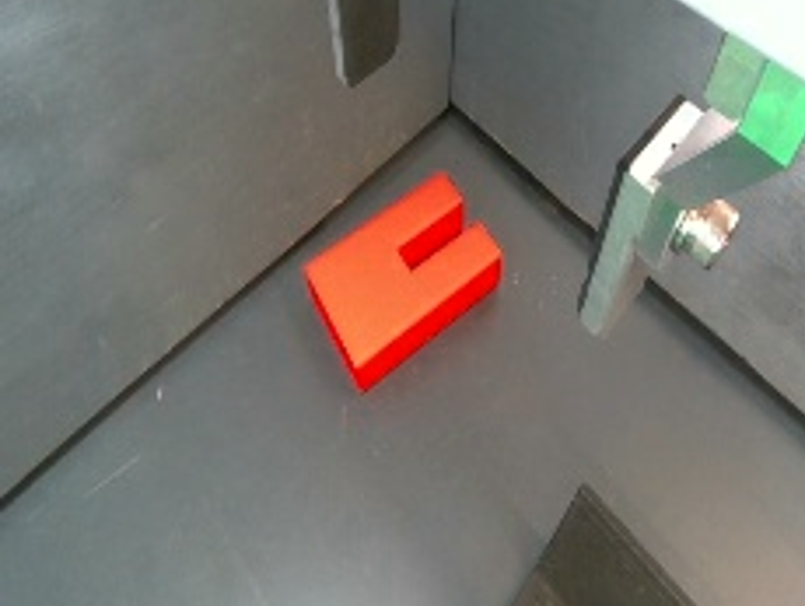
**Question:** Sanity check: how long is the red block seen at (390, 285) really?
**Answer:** ~100 mm

